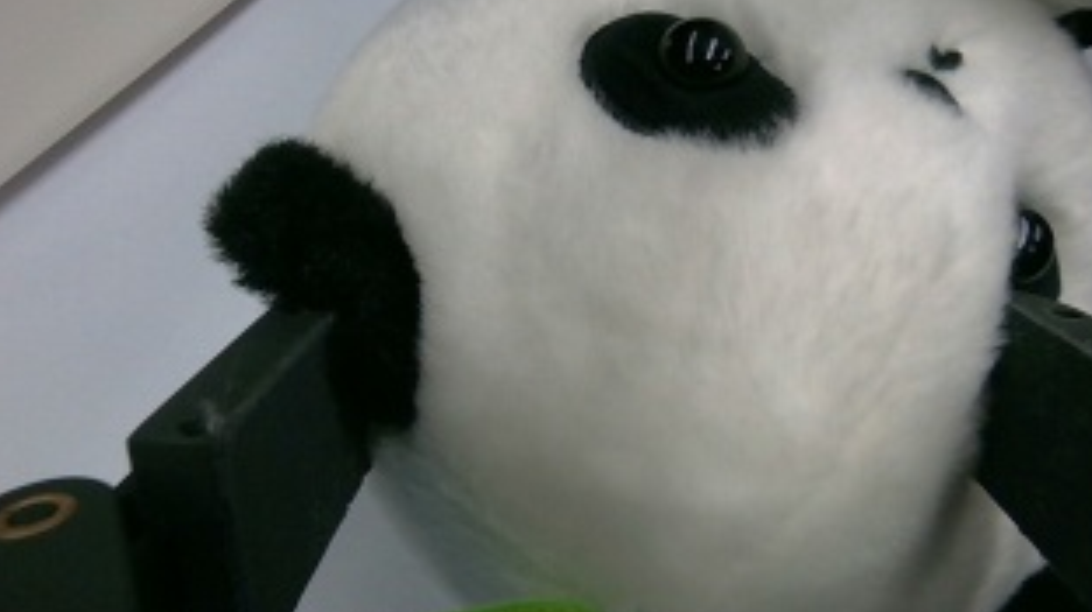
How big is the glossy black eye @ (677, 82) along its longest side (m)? 0.023 m
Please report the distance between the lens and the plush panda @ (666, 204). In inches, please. 3.4 in
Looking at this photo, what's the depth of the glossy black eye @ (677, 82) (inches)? 3.2 in
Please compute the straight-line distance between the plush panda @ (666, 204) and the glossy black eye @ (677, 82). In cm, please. 1.3 cm
